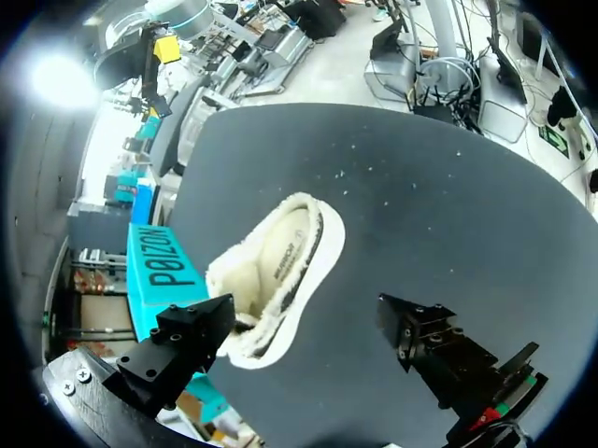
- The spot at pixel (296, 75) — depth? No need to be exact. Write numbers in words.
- One thousand three hundred forty-six millimetres.
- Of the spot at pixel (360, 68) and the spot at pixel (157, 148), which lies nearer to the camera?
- The spot at pixel (360, 68).
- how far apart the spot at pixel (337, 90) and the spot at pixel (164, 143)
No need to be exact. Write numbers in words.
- One thousand two hundred nineteen millimetres.
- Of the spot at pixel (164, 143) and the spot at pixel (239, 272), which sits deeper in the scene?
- The spot at pixel (164, 143).
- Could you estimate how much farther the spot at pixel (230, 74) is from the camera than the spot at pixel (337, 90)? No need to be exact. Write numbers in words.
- Nine hundred forty millimetres.
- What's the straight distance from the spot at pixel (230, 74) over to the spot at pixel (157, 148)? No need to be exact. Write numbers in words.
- One thousand eight hundred three millimetres.
